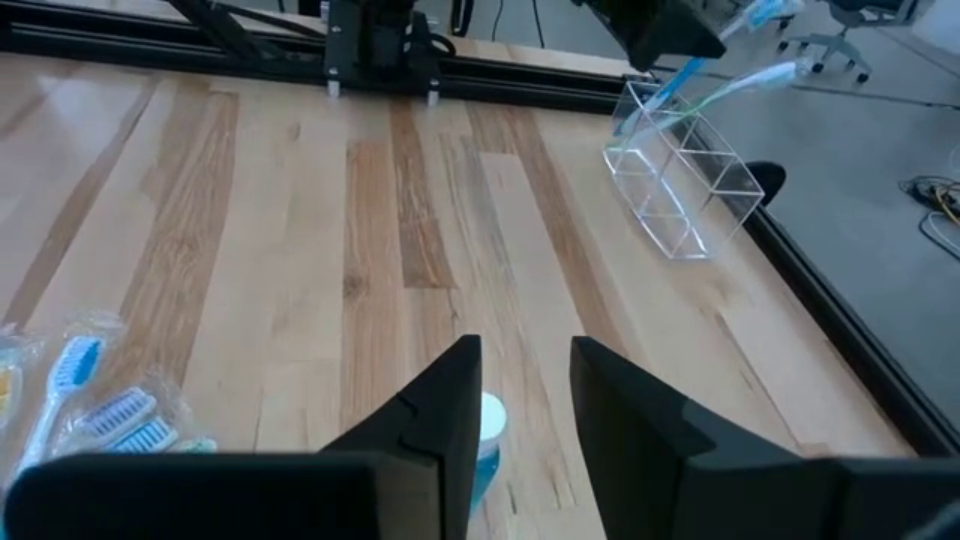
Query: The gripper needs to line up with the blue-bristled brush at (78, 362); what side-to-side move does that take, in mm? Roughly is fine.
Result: left 212 mm
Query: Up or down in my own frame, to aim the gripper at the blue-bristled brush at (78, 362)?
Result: down
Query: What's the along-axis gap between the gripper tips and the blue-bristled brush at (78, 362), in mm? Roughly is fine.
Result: 114 mm
